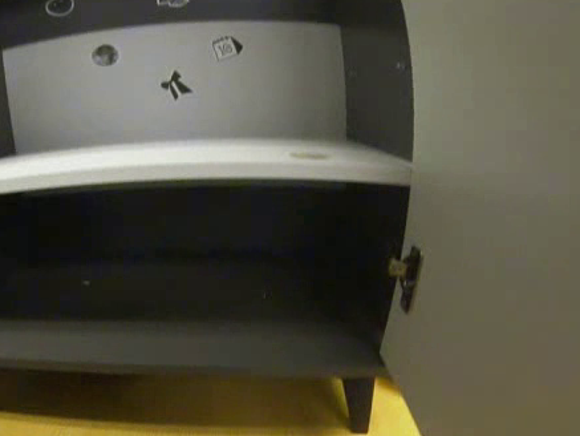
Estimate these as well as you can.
In camera coordinates, the spot at pixel (429, 112) has a depth of thirty-three centimetres.
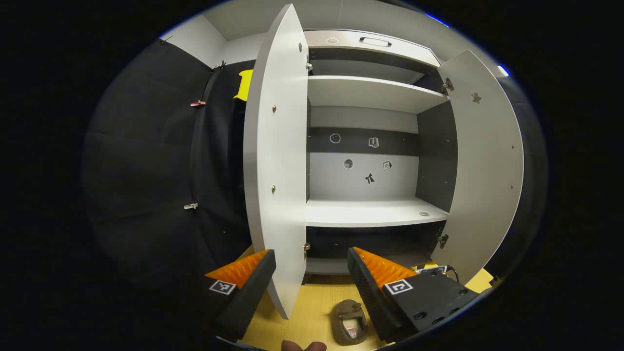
In camera coordinates, the spot at pixel (384, 209) has a depth of forty-seven centimetres.
